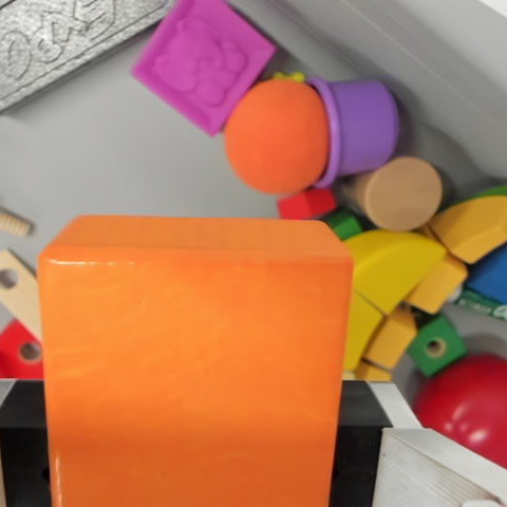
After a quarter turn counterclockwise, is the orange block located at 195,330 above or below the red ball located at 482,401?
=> below
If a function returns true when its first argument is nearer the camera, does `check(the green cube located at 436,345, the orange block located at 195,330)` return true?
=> no
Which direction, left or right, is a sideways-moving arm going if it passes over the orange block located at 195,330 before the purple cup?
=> right
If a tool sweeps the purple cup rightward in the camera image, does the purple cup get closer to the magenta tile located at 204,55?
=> no
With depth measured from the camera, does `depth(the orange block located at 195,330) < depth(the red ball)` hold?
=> yes
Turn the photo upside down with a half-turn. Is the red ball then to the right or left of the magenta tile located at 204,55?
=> left
